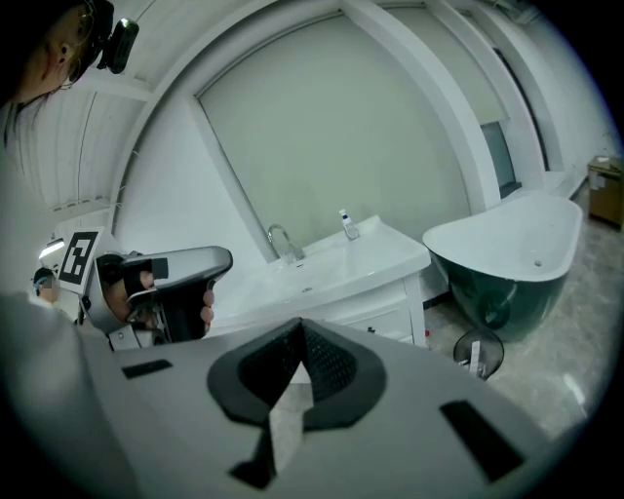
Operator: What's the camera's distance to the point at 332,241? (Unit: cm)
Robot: 83.0 centimetres
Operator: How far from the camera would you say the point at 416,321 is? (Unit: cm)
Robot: 41.9 centimetres
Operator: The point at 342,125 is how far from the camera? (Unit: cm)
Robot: 74.3 centimetres
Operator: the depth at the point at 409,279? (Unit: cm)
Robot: 37.4 centimetres
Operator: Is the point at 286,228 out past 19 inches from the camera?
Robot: yep
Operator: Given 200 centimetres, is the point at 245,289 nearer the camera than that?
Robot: yep
